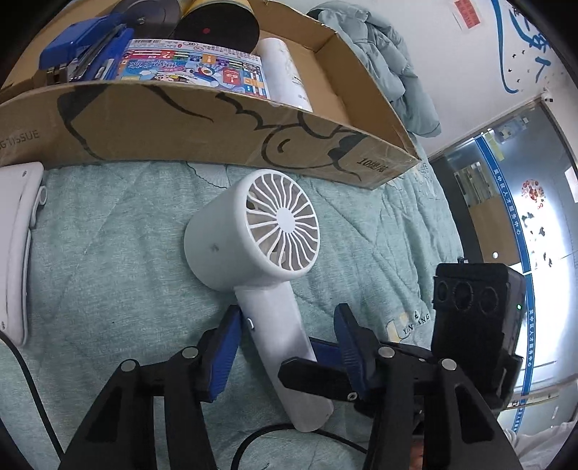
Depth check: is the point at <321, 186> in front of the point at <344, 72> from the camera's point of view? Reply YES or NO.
YES
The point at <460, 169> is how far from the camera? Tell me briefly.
Estimated at 1965 mm.
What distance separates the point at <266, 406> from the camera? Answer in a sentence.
It's 137 mm away.
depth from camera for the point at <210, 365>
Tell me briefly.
Maybe 71 mm.
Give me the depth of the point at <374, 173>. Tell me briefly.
About 238 mm from the camera.
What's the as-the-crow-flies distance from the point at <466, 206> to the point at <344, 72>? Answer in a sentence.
I get 2611 mm.
